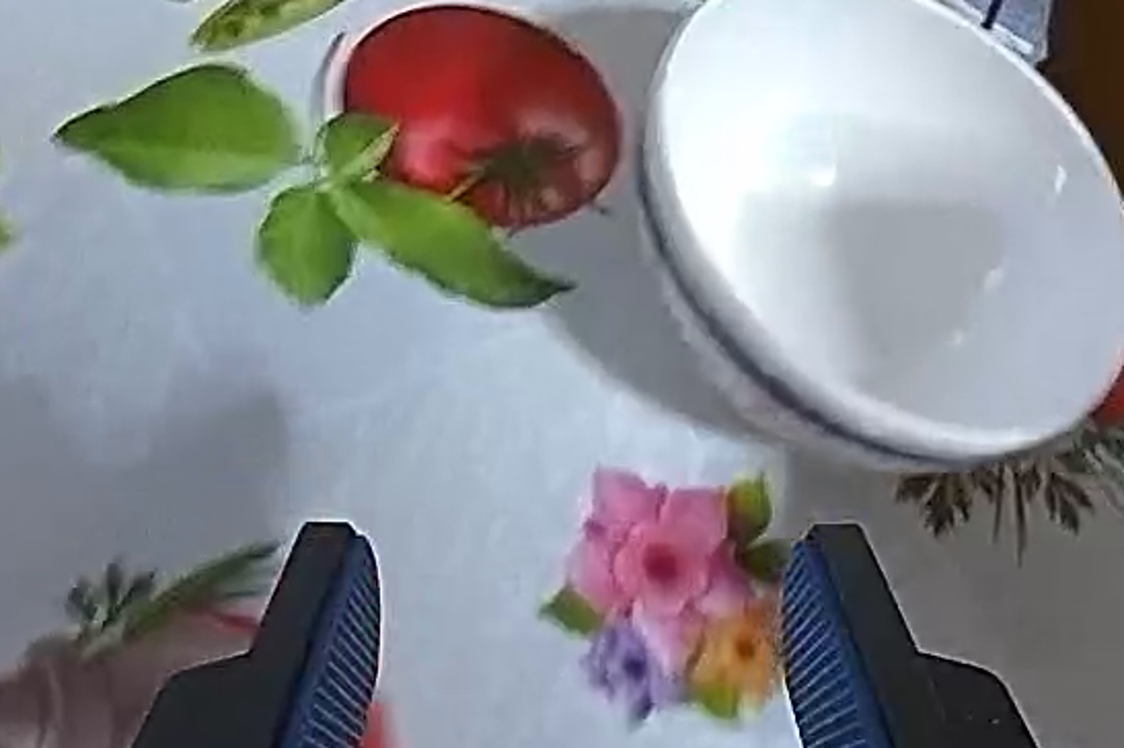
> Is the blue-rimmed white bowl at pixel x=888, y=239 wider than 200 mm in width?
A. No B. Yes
A. No
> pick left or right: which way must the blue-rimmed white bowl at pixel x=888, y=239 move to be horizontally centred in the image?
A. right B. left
B. left
